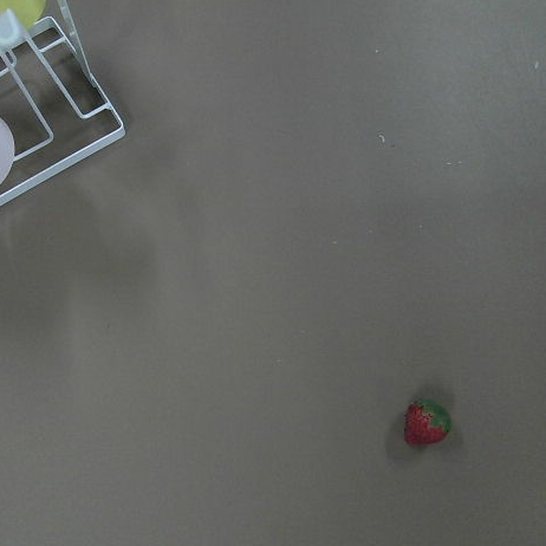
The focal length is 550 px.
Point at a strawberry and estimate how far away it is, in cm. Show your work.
Pixel: (428, 421)
Opposite edges: (427, 400), (427, 443)
Apparent size = 443 - 400 = 43 px
Real size ~ 3.1 cm
Distance from the camera = focal length * real size / apparent size = 550 * 3.1 / 43 = 39.7 cm
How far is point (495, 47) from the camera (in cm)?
50.2
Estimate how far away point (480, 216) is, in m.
0.464
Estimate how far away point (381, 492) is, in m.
0.414
